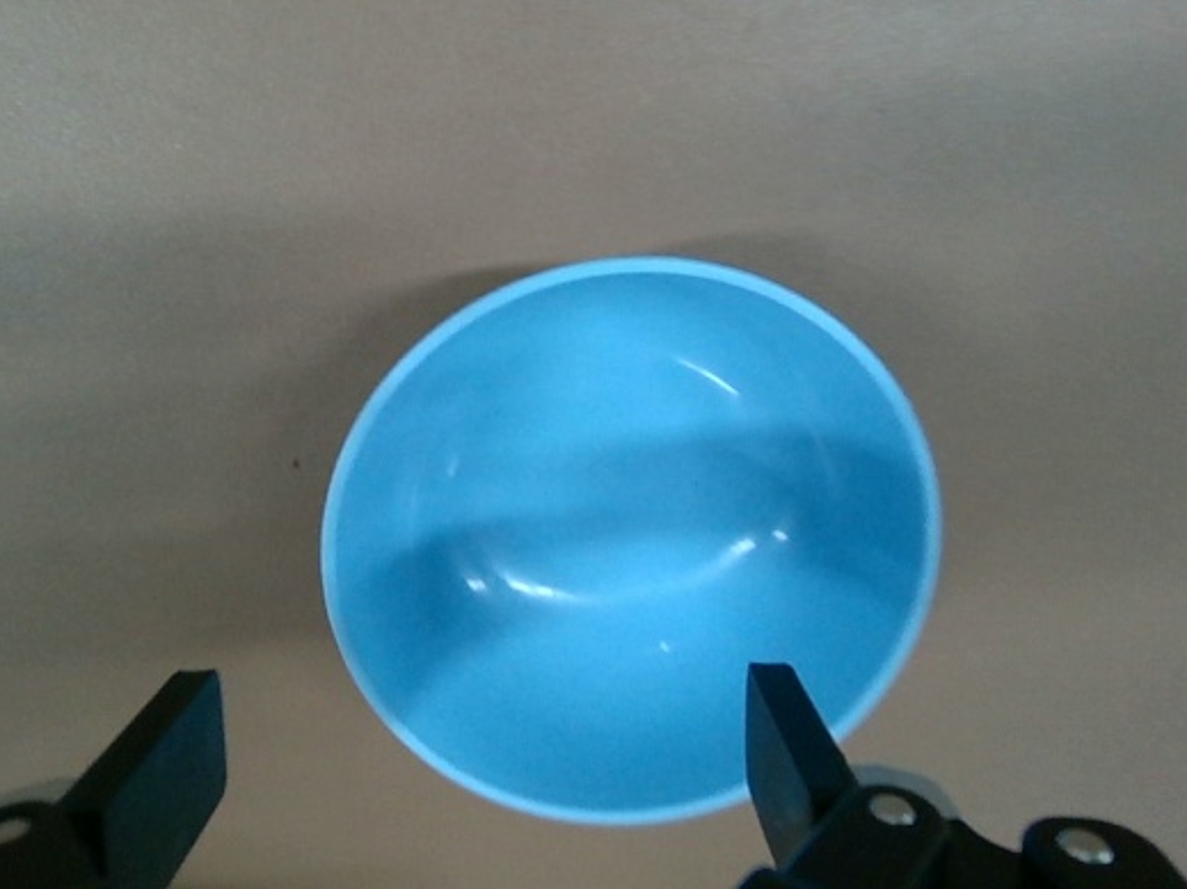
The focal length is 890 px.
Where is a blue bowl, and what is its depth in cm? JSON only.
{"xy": [641, 478], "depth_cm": 23.6}
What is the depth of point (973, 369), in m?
0.242
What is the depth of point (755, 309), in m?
0.192
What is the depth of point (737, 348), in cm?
21.7
